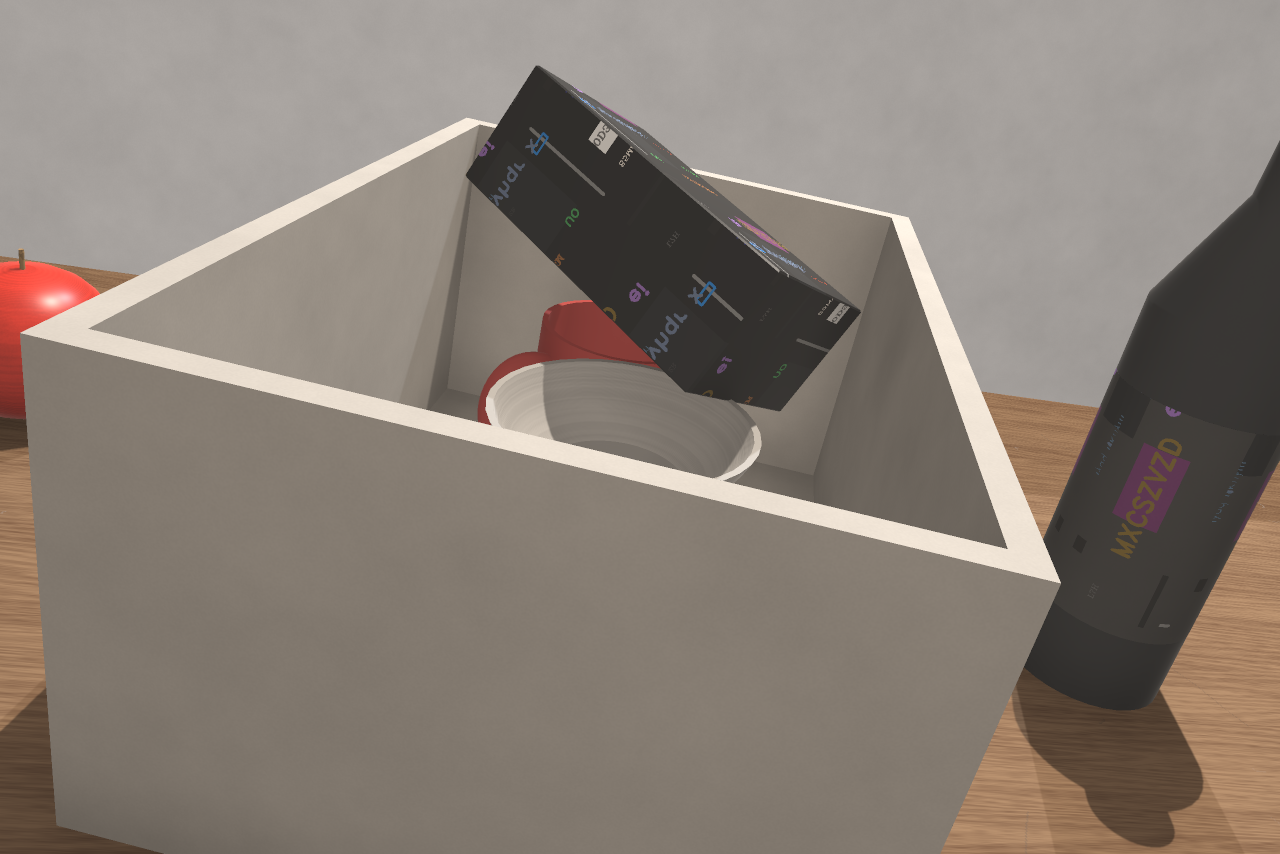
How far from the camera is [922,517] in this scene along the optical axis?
1.136 ft

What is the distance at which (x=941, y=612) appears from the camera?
0.825 ft

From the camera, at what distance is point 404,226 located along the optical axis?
0.498 meters

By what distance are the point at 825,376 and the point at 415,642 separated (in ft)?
1.291

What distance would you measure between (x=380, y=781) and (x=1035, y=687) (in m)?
0.331

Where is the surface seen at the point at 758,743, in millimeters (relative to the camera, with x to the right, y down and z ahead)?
(32, 84, 276)

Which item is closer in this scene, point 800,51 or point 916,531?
point 916,531

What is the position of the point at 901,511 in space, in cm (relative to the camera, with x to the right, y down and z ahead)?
(9.6, 3.1, 38.0)

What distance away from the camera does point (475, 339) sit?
2.110 ft

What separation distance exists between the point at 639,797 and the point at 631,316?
212 mm

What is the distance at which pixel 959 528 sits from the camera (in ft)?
0.984

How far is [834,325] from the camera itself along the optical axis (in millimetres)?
476

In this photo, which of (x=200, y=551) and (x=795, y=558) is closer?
(x=795, y=558)

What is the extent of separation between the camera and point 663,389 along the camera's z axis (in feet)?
1.547

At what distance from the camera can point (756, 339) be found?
1.418ft

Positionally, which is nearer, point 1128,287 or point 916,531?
point 916,531

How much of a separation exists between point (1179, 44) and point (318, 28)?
2.188 ft
